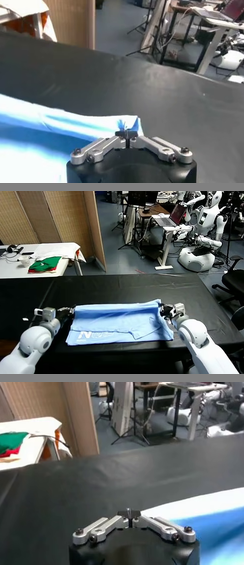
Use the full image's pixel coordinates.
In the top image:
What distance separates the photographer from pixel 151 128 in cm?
31.6

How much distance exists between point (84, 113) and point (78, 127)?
0.094 meters

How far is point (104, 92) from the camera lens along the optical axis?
1.266 ft

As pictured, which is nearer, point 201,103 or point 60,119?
point 60,119

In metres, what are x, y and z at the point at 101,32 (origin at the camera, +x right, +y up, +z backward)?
(-0.400, 1.150, -3.205)

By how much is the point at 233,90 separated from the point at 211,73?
7.049 feet

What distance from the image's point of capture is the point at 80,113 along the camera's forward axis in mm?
323

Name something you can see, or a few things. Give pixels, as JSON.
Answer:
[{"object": "T-shirt", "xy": [31, 131]}]

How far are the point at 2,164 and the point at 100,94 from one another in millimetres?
217

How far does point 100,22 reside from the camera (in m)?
3.684

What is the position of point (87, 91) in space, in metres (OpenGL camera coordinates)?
(-0.080, -0.001, -0.380)

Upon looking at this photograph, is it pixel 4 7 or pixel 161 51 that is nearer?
pixel 4 7

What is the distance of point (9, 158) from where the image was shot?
0.231 metres

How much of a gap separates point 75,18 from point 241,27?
1569 millimetres

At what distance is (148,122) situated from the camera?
0.328 m

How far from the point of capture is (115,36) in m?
3.110

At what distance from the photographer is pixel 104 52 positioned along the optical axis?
549 millimetres

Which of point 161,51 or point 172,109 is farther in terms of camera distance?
point 161,51
